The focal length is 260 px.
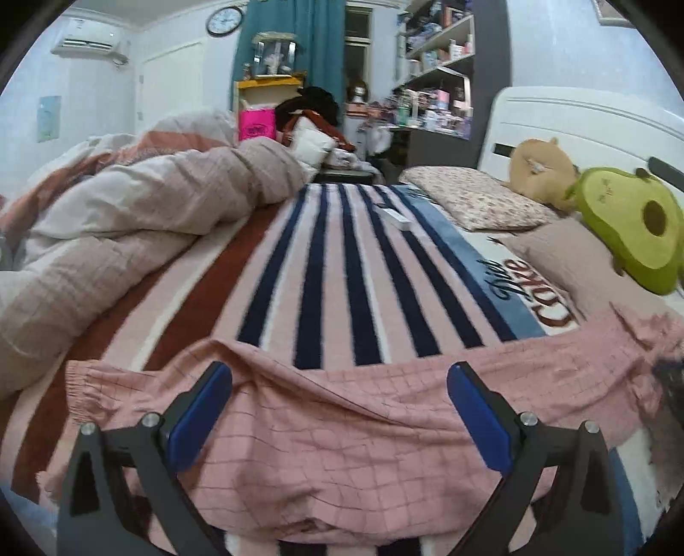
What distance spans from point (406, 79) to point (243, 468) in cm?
259.8

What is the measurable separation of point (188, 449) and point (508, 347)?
343mm

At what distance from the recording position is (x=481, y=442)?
0.074m

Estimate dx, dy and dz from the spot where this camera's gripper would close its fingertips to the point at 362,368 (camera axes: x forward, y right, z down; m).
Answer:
(0.139, 0.024, 0.051)

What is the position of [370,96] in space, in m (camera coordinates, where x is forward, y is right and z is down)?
(2.153, 0.306, -1.969)

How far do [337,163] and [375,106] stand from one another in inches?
46.00

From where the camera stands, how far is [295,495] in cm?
13.0

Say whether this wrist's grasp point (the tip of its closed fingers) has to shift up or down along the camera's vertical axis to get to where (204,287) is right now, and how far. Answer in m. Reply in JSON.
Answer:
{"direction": "up", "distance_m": 0.036}

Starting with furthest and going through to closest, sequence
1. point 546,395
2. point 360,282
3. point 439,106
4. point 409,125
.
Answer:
point 439,106, point 409,125, point 360,282, point 546,395

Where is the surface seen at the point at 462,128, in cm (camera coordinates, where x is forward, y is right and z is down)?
(113.9, 67.9, -88.3)

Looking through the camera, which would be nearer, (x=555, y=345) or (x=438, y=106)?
(x=555, y=345)

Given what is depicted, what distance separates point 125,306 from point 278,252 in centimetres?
30.2

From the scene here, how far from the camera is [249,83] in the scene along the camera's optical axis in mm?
1753

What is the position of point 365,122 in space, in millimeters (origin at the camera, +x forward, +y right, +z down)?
(2247, 257, -1659)

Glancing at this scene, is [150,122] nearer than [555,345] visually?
No

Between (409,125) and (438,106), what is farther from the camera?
(438,106)

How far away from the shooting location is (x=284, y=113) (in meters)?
1.558

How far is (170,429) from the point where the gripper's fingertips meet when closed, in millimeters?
88

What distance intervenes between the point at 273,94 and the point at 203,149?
2.081m

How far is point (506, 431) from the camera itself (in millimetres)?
62

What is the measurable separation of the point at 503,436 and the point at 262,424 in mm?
168

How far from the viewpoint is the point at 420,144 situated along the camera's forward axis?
1.083 metres

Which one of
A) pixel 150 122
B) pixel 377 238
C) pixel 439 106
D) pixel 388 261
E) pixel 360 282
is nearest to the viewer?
pixel 360 282

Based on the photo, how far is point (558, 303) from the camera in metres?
0.362

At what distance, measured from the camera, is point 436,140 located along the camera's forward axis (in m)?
1.068

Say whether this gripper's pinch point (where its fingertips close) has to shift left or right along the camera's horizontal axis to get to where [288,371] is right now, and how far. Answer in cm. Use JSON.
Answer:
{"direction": "left", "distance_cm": 3.9}

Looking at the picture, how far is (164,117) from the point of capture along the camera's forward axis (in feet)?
1.349
